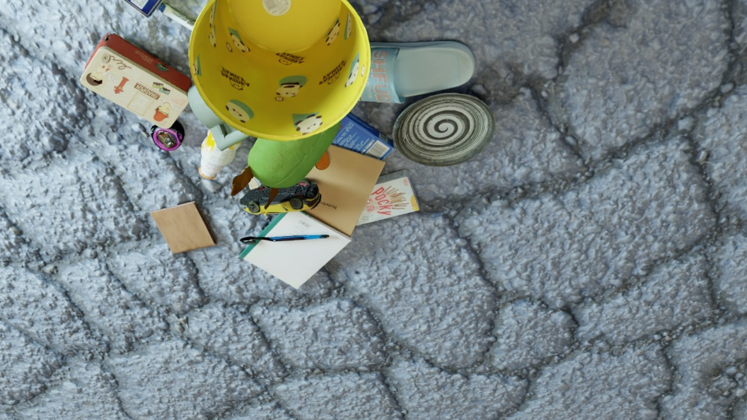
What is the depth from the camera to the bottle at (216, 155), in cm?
118.2
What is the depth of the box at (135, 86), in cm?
110.4
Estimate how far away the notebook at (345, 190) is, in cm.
122.3
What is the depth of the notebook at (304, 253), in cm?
132.0
